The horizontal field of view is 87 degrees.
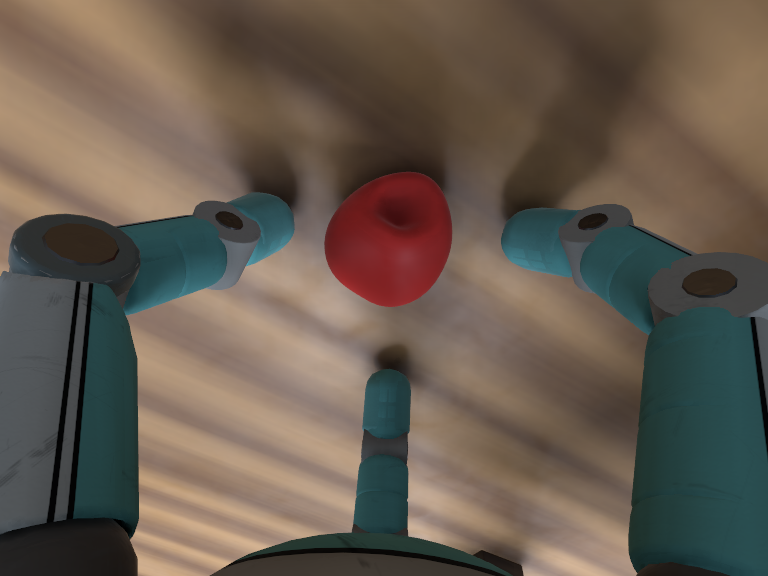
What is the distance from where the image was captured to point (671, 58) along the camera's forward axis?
127 mm

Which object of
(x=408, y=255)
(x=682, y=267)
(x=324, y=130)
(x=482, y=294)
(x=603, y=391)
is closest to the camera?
(x=682, y=267)

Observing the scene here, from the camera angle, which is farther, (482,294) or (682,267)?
(482,294)

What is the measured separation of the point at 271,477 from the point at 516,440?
0.156 metres

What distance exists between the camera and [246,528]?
30.2 cm

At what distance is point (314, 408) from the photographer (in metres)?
0.225

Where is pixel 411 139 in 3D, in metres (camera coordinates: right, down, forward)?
(0.010, -0.053, 0.145)

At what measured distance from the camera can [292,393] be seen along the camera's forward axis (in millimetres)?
220

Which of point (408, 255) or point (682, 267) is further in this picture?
point (408, 255)

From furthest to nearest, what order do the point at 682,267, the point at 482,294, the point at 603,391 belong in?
the point at 603,391 → the point at 482,294 → the point at 682,267

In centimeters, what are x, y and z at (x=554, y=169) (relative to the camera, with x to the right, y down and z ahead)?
(6.2, -4.3, 14.8)

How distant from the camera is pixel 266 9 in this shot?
4.95 inches

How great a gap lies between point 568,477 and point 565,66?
0.745 feet

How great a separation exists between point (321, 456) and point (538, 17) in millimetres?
239

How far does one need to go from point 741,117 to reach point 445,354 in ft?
0.463

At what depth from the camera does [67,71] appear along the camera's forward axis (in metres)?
0.138

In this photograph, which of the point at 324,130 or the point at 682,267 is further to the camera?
the point at 324,130

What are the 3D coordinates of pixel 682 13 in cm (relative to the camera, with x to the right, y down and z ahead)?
(8.9, -8.2, 12.1)

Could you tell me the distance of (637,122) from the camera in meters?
0.138

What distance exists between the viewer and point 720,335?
0.238 feet

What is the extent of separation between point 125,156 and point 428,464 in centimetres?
22.1

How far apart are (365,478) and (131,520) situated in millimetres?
120

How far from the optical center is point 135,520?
2.45 inches
